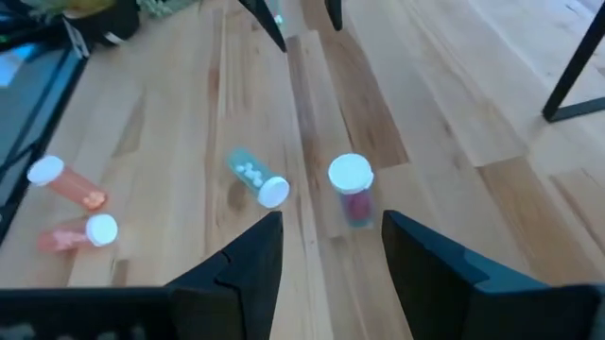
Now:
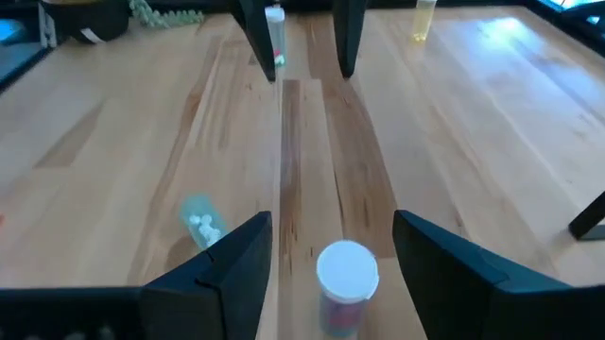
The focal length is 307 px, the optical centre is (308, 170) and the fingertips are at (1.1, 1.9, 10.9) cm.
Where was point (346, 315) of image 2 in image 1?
[360, 208]
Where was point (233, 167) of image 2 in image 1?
[259, 122]
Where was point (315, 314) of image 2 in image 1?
[340, 215]
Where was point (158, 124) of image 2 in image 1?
[191, 101]
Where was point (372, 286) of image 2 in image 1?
[369, 177]
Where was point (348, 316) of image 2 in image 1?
[362, 208]
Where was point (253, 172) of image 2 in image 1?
[276, 122]
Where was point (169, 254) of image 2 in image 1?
[228, 194]
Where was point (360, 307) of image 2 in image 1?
[366, 196]
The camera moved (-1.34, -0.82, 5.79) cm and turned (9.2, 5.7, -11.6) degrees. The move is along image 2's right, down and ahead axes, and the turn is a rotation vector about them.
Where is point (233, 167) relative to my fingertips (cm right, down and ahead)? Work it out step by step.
Match in image 1: (259, 122)
Lens distortion: small
Corrected for the turn = (259, 122) rotated by (-9.2, -5.7, 11.6) degrees = (234, 159)
Shift in y = 159 - 167 = -8 px, too small to triangulate
Estimated depth ≈ 25.6 cm
Right of the camera = (x - centre x) · depth / focal length = (233 - 308) · 25.6 / 307 = -6.3 cm
Down from the camera = (y - centre y) · depth / focal length = (167 - 170) · 25.6 / 307 = -0.3 cm
From the fingertips = (right, down, depth) - fingertips = (-6.3, -0.3, 25.6) - (1.1, 1.9, 10.9) = (-7.4, -2.2, 14.7) cm
If I closed now, would that point be between the fingertips? no
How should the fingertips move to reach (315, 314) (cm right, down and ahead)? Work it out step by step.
Match in image 1: (340, 215)
Lens distortion: small
Corrected for the turn = (340, 215) rotated by (-9.2, -5.7, 11.6) degrees = (295, 269)
Shift in y = 269 - 314 = -45 px
Pixels from centre = 269 - 170 = 99 px
Depth = (focal length · move down - pixels from centre · move ahead) / shift = (307 · (-0.82) - 99 · 5.79) / (-45) = (-251.74 - 573.21) / (-45) = -824.95 / (-45) = 18.3 cm
Right of the camera = (x - centre x) · depth / focal length = (315 - 308) · 18.3 / 307 = 0.4 cm
Down from the camera = (y - centre y) · depth / focal length = (314 - 170) · 18.3 / 307 = 8.6 cm
From the fingertips = (right, down, depth) - fingertips = (0.4, 8.6, 18.3) - (1.1, 1.9, 10.9) = (-0.7, 6.7, 7.4) cm
If I closed now, would that point be between the fingertips? no
